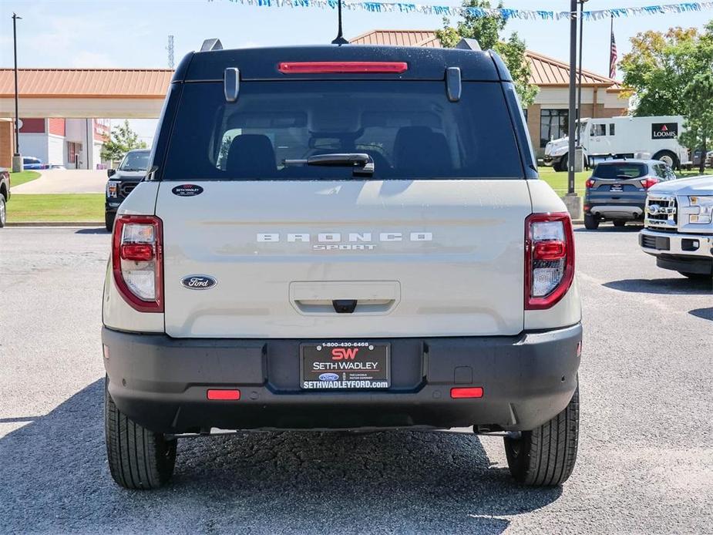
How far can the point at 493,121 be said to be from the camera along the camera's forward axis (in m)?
3.97

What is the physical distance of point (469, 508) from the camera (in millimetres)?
4172

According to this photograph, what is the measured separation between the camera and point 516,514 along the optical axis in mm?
4109

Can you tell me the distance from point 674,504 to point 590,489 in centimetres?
38

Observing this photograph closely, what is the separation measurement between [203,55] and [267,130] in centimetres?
41

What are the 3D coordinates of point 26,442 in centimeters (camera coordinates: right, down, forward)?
(-181, 96, 530)

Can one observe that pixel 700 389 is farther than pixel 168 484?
Yes

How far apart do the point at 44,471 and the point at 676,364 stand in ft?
15.9

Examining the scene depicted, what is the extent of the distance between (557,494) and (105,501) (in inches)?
79.7

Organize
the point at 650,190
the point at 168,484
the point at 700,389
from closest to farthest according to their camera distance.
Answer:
1. the point at 168,484
2. the point at 700,389
3. the point at 650,190

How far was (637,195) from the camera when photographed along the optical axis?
22.5m

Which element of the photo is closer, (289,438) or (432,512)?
(432,512)

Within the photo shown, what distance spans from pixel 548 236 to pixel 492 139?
1.55 ft

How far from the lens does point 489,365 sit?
3.75m

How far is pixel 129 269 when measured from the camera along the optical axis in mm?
3785

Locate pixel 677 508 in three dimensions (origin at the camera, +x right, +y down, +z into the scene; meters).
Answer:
(1.40, 1.05, 4.22)

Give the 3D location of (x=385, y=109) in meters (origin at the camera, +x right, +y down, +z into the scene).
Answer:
(0.12, -0.67, 4.09)

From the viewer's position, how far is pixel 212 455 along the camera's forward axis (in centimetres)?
502

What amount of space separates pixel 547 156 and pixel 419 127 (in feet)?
150

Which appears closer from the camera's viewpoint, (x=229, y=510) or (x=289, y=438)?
(x=229, y=510)

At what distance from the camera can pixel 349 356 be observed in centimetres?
374

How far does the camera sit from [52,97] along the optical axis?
6000cm

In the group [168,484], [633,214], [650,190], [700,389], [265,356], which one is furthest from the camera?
[633,214]
